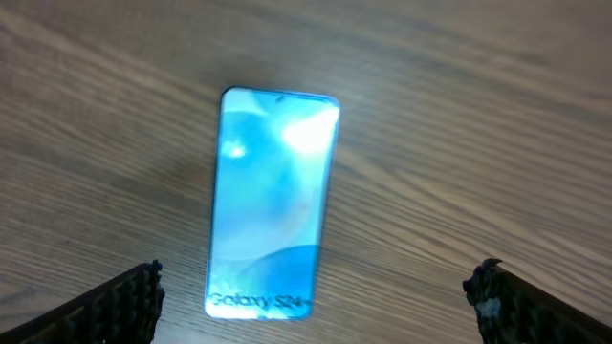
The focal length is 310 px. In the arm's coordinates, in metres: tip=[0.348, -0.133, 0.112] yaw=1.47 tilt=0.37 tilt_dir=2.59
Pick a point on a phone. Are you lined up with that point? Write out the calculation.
Phone: at (277, 123)
Where the gripper would land: (277, 201)
Gap right in the picture ≈ 0.001 m
Gap up in the picture ≈ 0.051 m
Picture right, in the arm's axes = (cos(yaw), sin(yaw)) = (cos(1.47), sin(1.47)) = (0.101, 0.995)
Picture up, in the arm's axes = (-sin(yaw), cos(yaw)) = (-0.995, 0.101)
Move = gap right × picture right + gap up × picture up = 0.001 × (0.101, 0.995) + 0.051 × (-0.995, 0.101) = (-0.051, 0.006) m
New position = tip + move = (0.348, -0.133) + (-0.051, 0.006) = (0.297, -0.127) m
Distance to move = √((-0.051)² + 0.006²) = 0.051 m
Lined up (within 0.02 m)? 0.051 ≥ 0.02, so no
